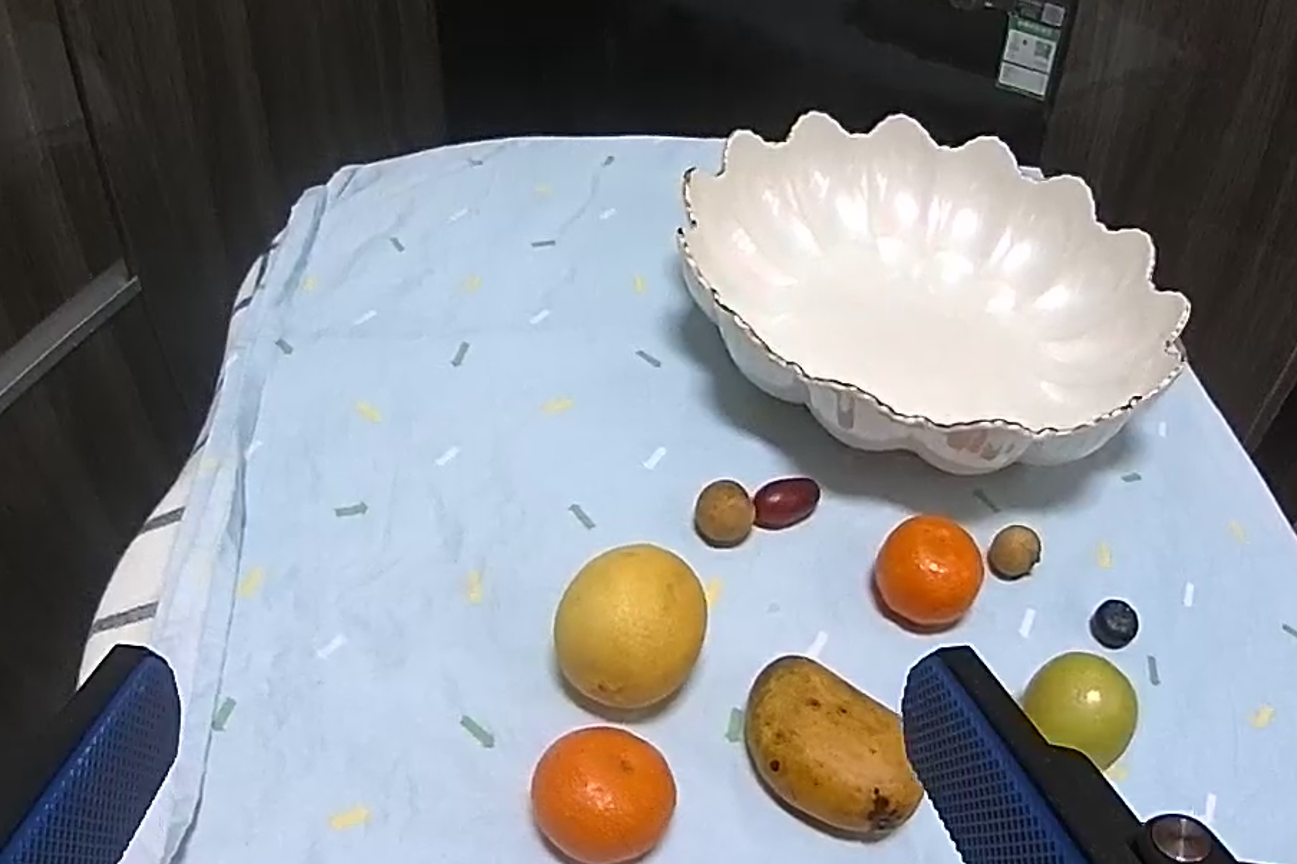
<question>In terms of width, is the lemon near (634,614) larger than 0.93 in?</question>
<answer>Yes.</answer>
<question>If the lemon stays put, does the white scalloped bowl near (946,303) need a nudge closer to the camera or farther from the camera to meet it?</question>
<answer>Closer.</answer>
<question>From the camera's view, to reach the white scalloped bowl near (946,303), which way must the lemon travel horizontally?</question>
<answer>Right.</answer>
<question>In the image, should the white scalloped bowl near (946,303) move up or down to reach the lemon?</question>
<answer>Down.</answer>
